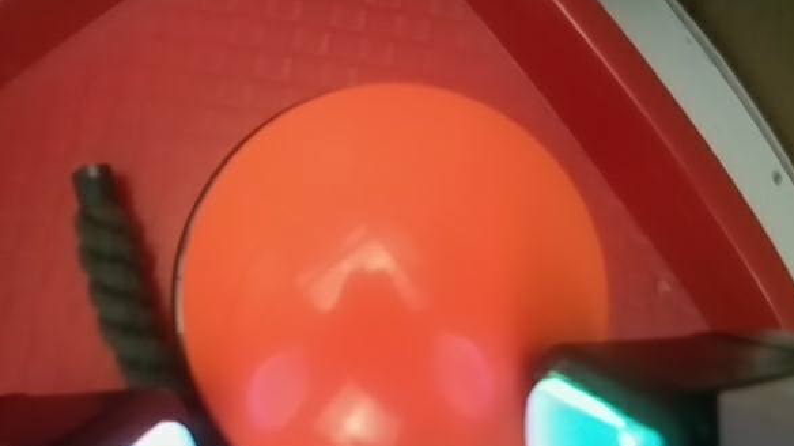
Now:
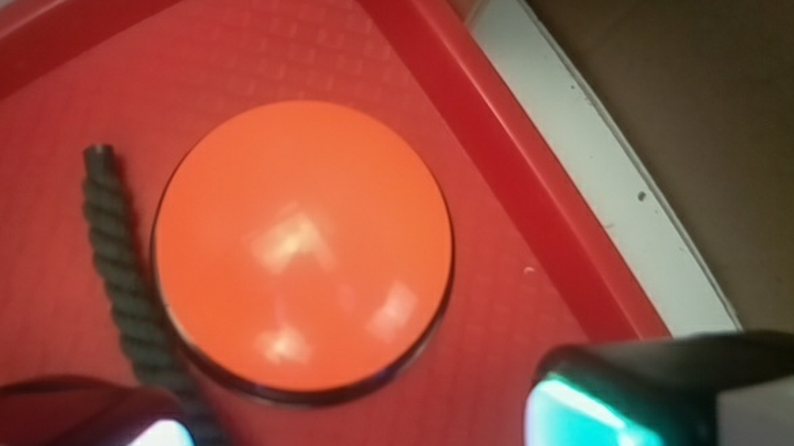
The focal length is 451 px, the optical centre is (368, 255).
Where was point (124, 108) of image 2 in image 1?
[121, 110]
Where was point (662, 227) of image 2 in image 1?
out of view
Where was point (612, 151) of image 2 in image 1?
[741, 121]
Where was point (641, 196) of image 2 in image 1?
[776, 178]
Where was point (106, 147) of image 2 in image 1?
[102, 168]
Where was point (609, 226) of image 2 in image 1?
hidden
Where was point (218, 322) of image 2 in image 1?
[284, 428]
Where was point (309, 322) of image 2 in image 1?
[417, 417]
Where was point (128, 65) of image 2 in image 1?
[121, 53]
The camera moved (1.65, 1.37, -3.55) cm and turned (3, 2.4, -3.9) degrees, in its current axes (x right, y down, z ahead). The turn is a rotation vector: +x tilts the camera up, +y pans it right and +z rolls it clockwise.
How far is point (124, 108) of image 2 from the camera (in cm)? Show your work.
In image 1: (121, 110)
Lens distortion: too large to triangulate
Estimated depth ≈ 13.9 cm
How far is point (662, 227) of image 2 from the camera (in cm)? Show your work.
In image 1: out of view, so can't triangulate
Estimated depth ≈ 16.9 cm
